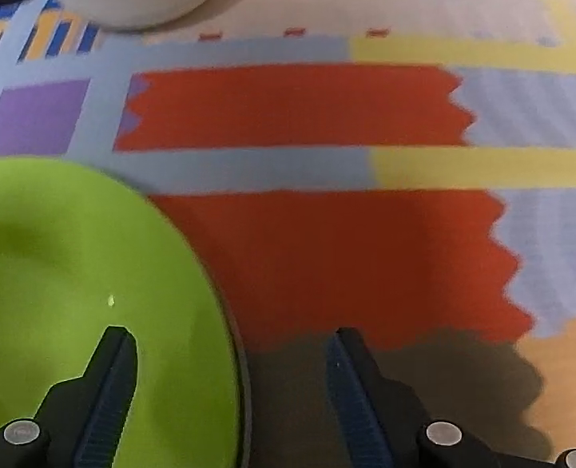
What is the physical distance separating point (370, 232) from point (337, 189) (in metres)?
0.03

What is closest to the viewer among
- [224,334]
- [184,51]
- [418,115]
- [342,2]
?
[224,334]

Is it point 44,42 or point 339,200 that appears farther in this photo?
point 44,42

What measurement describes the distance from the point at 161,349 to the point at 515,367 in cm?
13.4

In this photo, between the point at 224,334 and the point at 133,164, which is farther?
the point at 133,164

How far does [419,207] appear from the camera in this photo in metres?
0.21

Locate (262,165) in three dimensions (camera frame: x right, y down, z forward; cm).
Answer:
(-1.2, -3.1, 22.4)

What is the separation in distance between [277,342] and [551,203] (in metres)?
0.14

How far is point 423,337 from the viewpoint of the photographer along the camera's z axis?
0.18 m

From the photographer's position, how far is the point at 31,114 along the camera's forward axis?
0.808 ft

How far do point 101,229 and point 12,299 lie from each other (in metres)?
0.05

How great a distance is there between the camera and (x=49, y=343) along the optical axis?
173 mm

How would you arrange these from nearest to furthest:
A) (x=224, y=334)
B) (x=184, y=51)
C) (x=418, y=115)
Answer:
(x=224, y=334) → (x=418, y=115) → (x=184, y=51)

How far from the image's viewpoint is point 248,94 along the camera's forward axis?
0.25 meters

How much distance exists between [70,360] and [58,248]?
4.7cm

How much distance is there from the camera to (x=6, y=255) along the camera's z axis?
0.19 metres

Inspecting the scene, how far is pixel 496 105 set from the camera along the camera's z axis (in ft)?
0.80

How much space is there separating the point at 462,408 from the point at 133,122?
0.664 feet

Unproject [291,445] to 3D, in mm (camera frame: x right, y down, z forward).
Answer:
(3, 74, 163)

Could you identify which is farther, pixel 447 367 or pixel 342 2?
pixel 342 2

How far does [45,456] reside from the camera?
0.228ft

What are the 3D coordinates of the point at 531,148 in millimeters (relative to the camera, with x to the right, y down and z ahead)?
(126, -41, 229)

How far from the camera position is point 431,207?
0.695 feet
